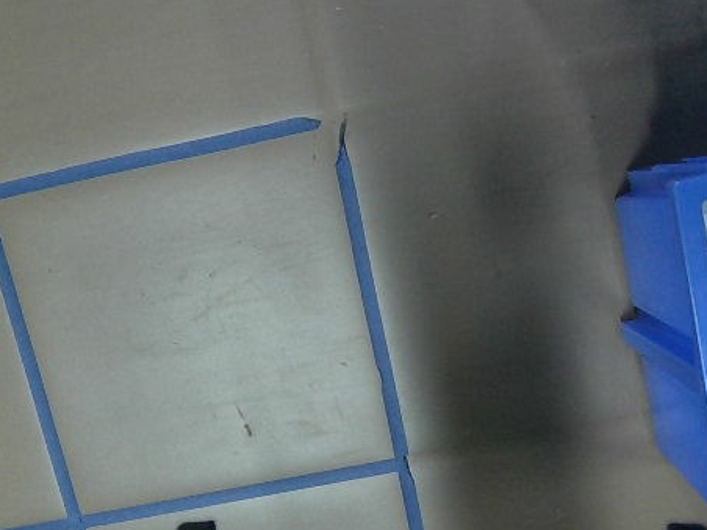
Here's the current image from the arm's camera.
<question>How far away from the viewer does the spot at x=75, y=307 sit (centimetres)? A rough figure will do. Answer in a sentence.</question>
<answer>The distance between the camera and the spot at x=75, y=307 comes out to 50 cm.</answer>
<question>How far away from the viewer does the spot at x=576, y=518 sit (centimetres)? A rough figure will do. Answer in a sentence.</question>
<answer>The distance between the camera and the spot at x=576, y=518 comes out to 49 cm.</answer>
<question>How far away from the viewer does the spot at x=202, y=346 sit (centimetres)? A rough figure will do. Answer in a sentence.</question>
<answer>The distance between the camera and the spot at x=202, y=346 comes out to 49 cm.</answer>
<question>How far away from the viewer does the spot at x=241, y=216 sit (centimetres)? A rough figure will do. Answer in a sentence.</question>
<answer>The distance between the camera and the spot at x=241, y=216 comes out to 48 cm.</answer>
